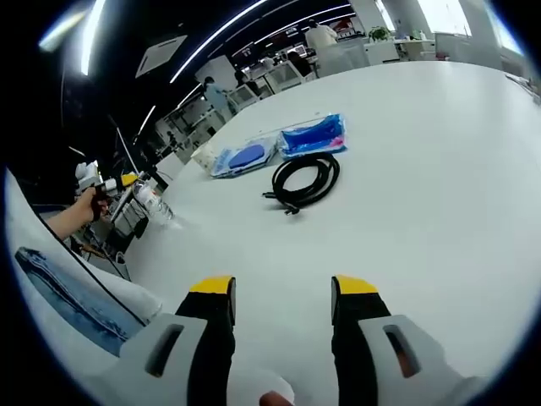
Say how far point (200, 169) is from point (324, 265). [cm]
58.4 cm

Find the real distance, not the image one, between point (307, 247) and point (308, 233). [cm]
1.9 cm

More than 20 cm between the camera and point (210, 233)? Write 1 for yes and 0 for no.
1

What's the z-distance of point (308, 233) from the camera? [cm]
20.4 cm

